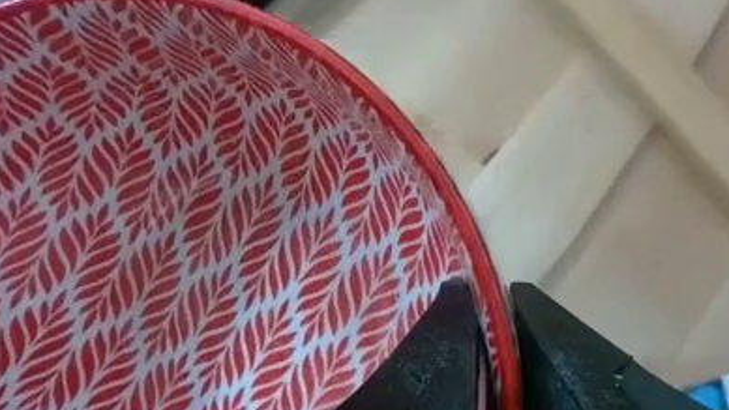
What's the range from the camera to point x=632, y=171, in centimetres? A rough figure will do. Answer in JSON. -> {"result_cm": 20}
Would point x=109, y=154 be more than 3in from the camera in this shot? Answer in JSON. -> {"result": true}
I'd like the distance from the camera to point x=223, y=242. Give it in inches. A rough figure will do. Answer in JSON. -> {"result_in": 6}
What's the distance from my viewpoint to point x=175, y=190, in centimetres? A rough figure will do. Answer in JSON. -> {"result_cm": 14}
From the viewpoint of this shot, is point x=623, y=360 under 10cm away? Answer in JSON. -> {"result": true}
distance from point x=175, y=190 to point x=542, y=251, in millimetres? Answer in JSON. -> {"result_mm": 116}
